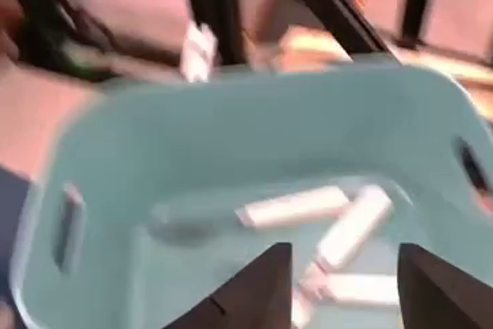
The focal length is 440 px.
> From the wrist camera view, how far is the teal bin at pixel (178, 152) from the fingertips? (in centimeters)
25.6
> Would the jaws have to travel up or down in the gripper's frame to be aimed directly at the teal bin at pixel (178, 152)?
down
